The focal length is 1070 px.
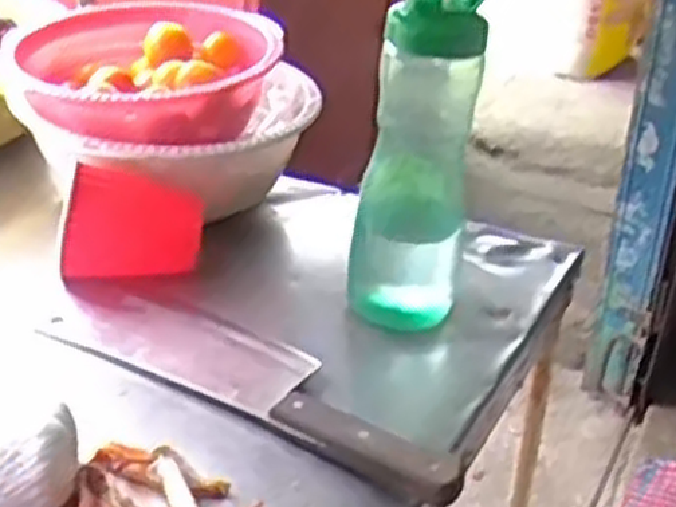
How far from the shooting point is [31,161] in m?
1.001

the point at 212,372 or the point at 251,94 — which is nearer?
the point at 212,372

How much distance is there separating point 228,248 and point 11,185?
0.218 metres

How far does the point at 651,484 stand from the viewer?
167.5 cm

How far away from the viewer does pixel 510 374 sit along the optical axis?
0.814 metres

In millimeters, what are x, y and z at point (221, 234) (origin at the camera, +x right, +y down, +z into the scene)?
(-108, -18, 994)

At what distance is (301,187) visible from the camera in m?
1.055

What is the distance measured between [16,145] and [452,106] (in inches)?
17.08

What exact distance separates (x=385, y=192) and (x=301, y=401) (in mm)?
201

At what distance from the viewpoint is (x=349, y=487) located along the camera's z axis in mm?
675

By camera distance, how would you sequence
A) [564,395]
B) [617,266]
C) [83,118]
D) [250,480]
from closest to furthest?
1. [250,480]
2. [83,118]
3. [617,266]
4. [564,395]

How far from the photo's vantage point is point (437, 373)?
0.803m

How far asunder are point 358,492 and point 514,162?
2006 millimetres

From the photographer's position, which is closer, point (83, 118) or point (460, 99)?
point (460, 99)

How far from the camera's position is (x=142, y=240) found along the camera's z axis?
34.00 inches

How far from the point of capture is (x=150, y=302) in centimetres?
86.6

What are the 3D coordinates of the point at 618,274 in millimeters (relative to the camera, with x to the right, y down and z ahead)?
(484, 36, 1824)

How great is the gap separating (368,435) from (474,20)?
29.1 centimetres

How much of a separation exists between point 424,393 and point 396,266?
10.3 centimetres

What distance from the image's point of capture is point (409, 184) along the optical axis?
2.875ft

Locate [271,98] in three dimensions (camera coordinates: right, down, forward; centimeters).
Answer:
(-6.5, -15.2, 105.2)

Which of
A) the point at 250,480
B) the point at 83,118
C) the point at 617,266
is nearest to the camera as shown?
the point at 250,480

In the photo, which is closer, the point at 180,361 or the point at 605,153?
the point at 180,361
